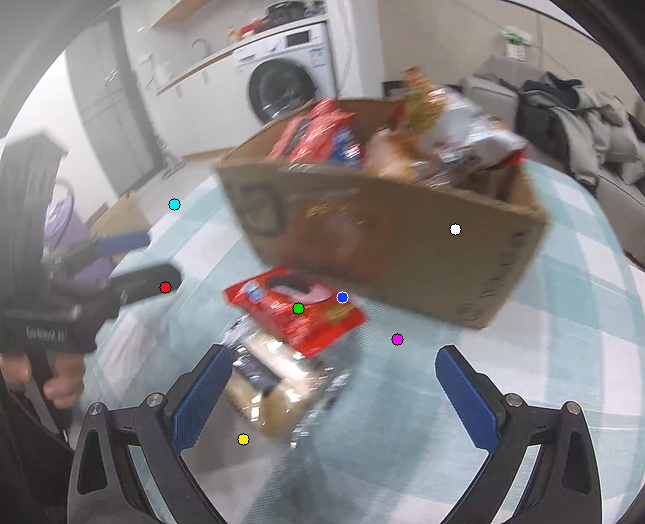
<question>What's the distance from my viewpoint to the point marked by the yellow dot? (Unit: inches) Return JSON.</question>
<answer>{"value_in": 5.5}</answer>
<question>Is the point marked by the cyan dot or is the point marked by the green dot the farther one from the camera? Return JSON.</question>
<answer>{"value": "point marked by the cyan dot"}</answer>
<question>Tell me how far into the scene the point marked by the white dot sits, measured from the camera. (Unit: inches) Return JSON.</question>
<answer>{"value_in": 4.4}</answer>
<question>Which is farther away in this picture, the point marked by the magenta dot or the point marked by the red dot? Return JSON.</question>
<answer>{"value": "point marked by the magenta dot"}</answer>
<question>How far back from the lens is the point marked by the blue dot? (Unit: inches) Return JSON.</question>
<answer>{"value_in": 7.1}</answer>
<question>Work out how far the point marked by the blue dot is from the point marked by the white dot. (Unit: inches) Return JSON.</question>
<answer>{"value_in": 3.7}</answer>
